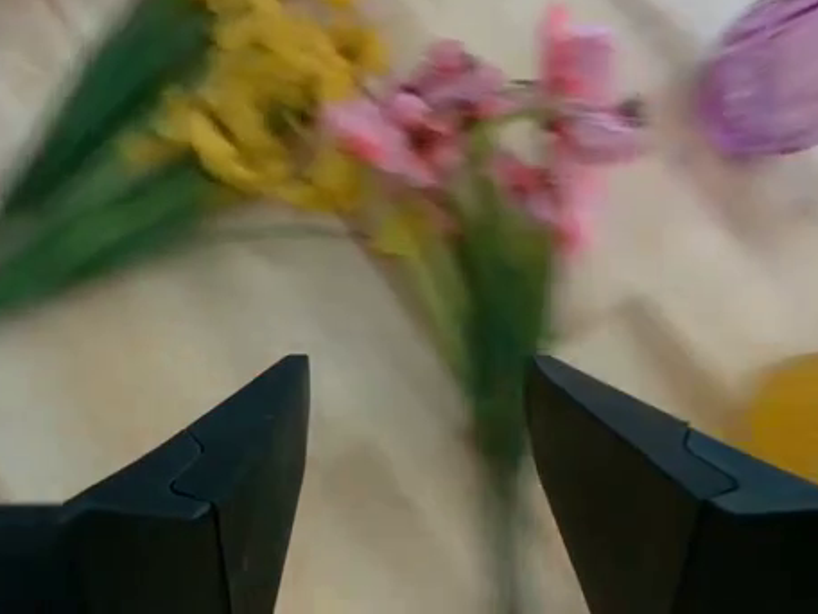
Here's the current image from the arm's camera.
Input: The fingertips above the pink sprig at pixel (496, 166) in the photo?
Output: no
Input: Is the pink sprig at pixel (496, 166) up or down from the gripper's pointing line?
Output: up
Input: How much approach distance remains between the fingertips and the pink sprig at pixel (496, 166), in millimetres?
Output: 121
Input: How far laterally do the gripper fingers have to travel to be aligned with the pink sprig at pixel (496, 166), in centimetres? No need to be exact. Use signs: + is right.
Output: 3
